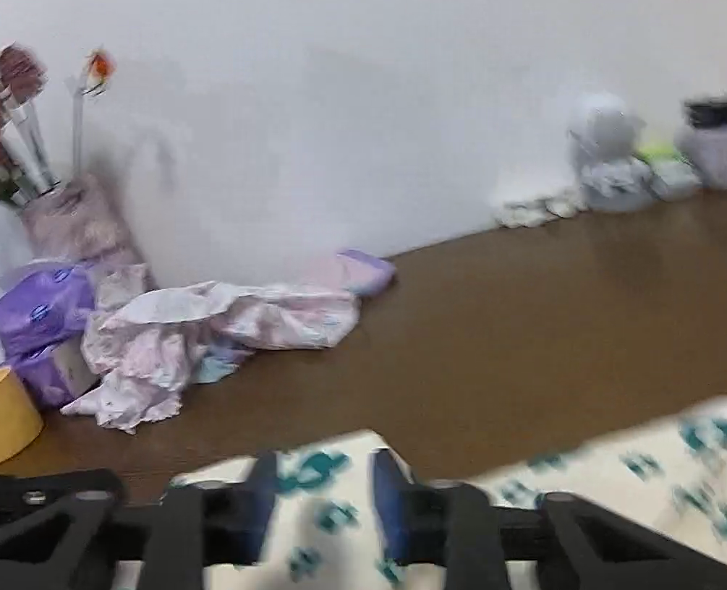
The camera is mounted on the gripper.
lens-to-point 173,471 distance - 0.357 metres
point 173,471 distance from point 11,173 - 0.492 metres
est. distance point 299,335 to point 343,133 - 0.297 metres
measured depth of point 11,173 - 0.588 metres
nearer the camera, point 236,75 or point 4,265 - Point 236,75
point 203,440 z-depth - 0.387 metres
